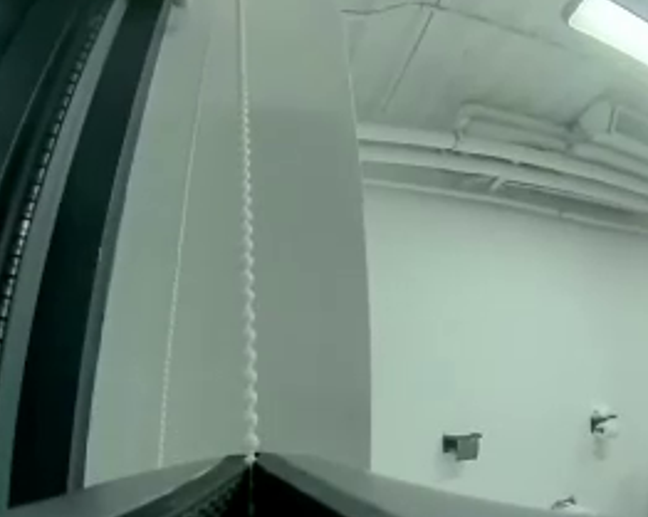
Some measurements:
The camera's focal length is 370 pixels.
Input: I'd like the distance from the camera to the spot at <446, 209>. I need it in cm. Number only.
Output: 248.8
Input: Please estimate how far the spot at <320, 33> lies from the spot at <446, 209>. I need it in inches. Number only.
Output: 86.3
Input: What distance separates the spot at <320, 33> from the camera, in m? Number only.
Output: 0.452
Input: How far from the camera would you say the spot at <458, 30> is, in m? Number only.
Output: 1.728
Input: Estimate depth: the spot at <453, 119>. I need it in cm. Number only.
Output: 227.2
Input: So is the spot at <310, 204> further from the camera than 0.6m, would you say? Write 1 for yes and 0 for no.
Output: 0
